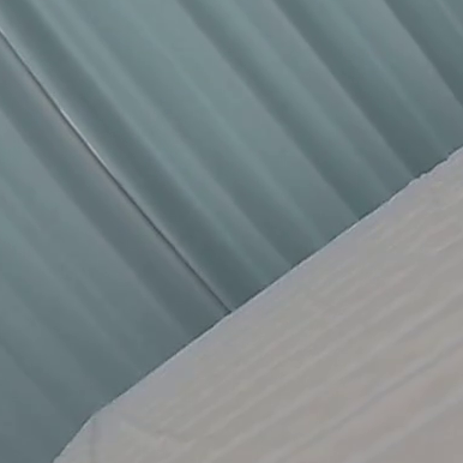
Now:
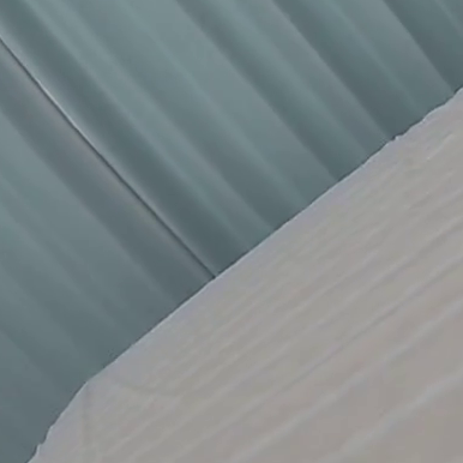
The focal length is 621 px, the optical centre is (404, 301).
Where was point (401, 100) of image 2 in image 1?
[426, 139]
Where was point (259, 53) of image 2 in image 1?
[283, 86]
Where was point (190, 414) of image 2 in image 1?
[202, 462]
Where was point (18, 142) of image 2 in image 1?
[36, 166]
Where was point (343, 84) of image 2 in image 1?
[367, 120]
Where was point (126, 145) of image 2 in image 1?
[145, 174]
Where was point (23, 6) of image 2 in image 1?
[46, 30]
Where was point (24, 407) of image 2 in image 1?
[31, 434]
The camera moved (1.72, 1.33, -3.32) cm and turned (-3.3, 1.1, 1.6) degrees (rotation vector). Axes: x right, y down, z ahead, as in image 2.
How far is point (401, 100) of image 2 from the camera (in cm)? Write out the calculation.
Same point in image 1: (426, 139)
Lens distortion: too large to triangulate
Estimated depth ≈ 143.9 cm
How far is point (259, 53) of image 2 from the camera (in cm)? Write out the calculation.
Same point in image 1: (283, 86)
Lens distortion: too large to triangulate
Estimated depth ≈ 137.3 cm
